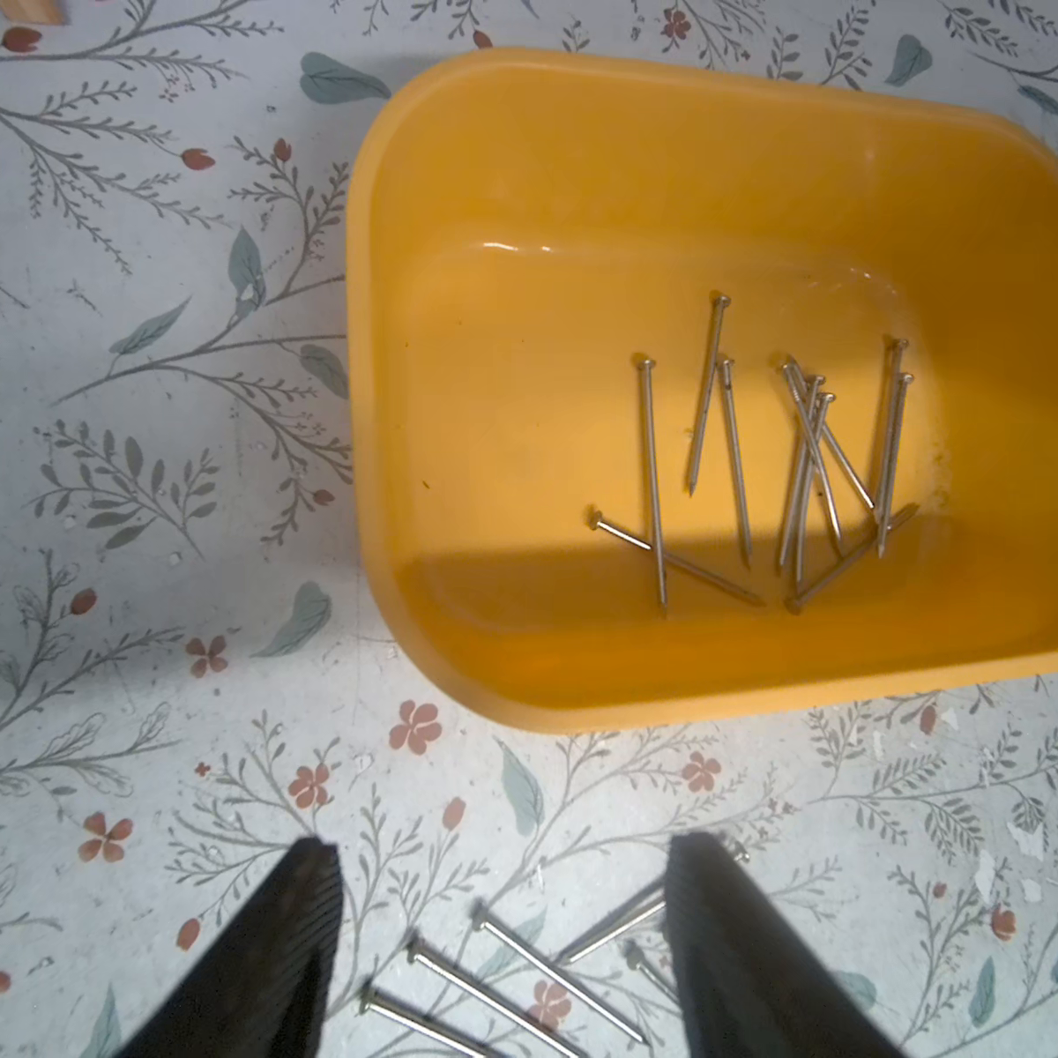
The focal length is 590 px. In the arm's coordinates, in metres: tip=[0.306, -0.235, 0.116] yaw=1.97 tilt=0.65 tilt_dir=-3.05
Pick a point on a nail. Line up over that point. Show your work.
Nail: pixel (723, 299)
Spot straight below the gripper: (426, 742)
Error right in the picture ≈ 0.112 m
Error up in the picture ≈ 0.152 m
Picture right, in the arm's axes = (cos(yaw), sin(yaw)) = (cos(1.97), sin(1.97)) = (-0.389, 0.921)
Picture up, in the arm's axes = (-sin(yaw), cos(yaw)) = (-0.921, -0.389)
Move = error right · picture right + error up · picture up = 0.112 · (-0.389, 0.921) + 0.152 · (-0.921, -0.389) = (-0.184, 0.044) m
Target = tip + move = (0.306, -0.235) + (-0.184, 0.044) = (0.122, -0.191) m
Distance to move = √((-0.184)² + 0.044²) = 0.189 m
Lined up to begin with (within 0.02 m)? 0.189 ≥ 0.02, so no
